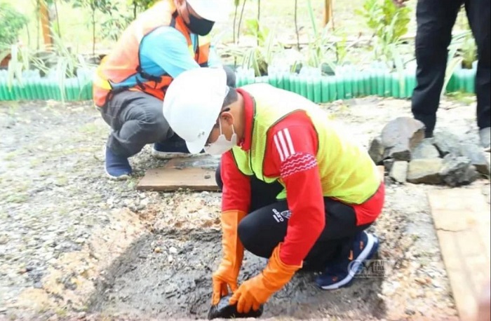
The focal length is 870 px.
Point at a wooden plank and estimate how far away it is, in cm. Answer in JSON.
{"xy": [182, 175], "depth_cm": 421.4}
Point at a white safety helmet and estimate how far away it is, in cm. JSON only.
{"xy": [195, 104], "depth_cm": 284.2}
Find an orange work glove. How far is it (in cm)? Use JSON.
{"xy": [229, 256], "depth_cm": 327.6}
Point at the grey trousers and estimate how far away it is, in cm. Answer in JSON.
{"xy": [138, 121], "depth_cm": 410.9}
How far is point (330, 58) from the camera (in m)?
3.665
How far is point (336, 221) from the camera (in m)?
3.163
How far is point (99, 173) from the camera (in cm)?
428.5
